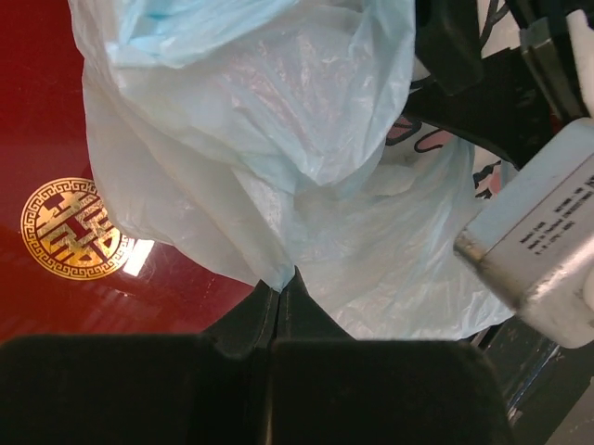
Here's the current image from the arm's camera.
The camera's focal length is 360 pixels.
Input: distance camera the point at (212,277)
Report lengths in millimetres.
Output: 263 mm.
Input: I'm trying to figure out if the point at (415,226) or the point at (197,91) is closer to the camera. Which?
Output: The point at (197,91).
Input: Which is farther out, the point at (302,405) or the point at (247,28)?
Output: The point at (247,28).
Input: Quick one: depth of the point at (180,35) (millimetres)?
Output: 117 mm.
Input: How far from the camera would you say the point at (251,137) is (millimetres)?
Output: 131 mm.
Input: Let me check the distance from the point at (180,35) to the point at (247,28). Report lengths in millimetres.
Output: 22 mm.
